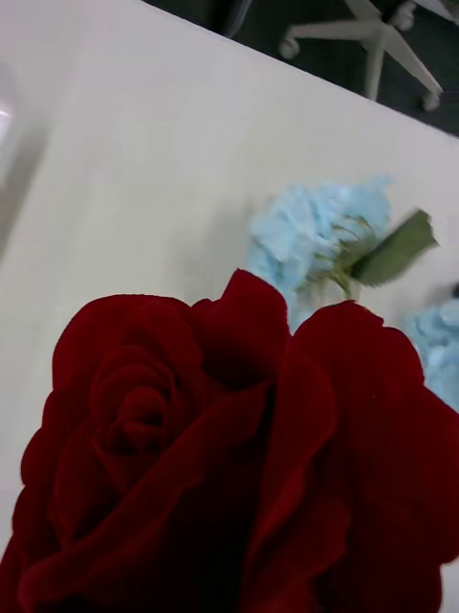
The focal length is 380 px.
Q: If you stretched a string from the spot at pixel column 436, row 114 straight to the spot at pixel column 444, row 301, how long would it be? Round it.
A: Roughly 61 inches in a straight line.
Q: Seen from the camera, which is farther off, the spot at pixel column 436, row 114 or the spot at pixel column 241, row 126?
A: The spot at pixel column 436, row 114 sits farther back.
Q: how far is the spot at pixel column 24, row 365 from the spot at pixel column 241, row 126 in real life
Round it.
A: 11 inches
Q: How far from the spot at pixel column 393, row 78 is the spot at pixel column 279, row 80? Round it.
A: About 58 inches, straight-line.
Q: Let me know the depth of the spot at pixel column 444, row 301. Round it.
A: Approximately 16 inches.
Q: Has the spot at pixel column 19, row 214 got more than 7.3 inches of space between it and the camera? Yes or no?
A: yes
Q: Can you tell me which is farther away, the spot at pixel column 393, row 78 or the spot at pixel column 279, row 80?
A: The spot at pixel column 393, row 78, it's more distant.
